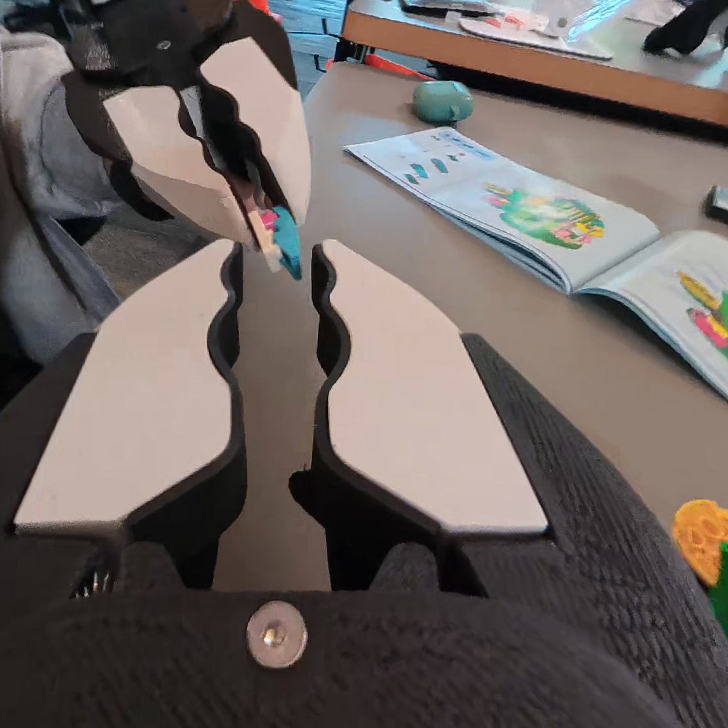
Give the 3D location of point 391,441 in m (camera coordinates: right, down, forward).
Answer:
(0.003, 0.010, 0.079)

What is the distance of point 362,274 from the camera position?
0.111 meters

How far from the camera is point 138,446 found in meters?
0.072

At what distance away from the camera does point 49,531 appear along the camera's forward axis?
6.2 cm

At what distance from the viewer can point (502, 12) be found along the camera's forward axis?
58.5cm

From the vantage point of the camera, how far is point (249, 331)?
0.775ft

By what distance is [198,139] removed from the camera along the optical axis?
16.1 centimetres

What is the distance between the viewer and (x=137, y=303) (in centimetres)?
9.6

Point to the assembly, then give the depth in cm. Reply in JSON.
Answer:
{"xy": [285, 246], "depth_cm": 14.4}

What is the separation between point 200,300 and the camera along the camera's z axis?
98 mm

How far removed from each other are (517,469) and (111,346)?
2.66 inches

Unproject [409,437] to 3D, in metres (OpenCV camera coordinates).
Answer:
(0.006, 0.010, 0.080)

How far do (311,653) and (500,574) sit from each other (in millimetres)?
24

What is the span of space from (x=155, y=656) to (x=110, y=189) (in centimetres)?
29.0
